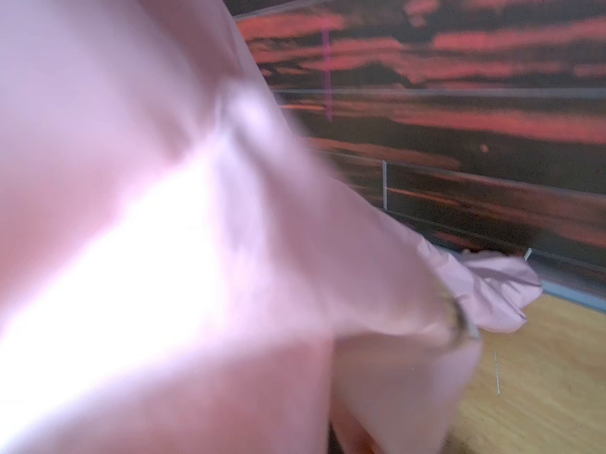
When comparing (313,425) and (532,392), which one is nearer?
(313,425)

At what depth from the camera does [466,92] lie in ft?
1.04

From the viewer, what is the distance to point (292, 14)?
14.63 inches

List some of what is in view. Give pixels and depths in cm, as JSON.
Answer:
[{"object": "table", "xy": [549, 373], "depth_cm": 33.4}]

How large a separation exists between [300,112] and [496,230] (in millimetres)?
377

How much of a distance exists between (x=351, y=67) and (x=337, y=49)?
31 millimetres

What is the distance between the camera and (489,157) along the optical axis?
0.35 m

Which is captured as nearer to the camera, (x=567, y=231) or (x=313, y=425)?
(x=313, y=425)

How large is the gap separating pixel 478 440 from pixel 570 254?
26.8cm

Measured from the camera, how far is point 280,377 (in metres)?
0.08

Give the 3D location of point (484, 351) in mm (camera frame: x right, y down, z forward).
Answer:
(247, 159, 363)

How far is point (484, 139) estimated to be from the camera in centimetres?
33.8

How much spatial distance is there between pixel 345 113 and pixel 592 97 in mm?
275

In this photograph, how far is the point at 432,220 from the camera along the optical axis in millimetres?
473

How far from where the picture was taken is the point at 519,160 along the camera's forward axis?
332mm

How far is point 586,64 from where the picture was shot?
25.0 centimetres

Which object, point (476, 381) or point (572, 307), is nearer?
point (476, 381)

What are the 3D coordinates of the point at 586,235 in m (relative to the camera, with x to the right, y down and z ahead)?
(0.364, 0.009, 0.348)
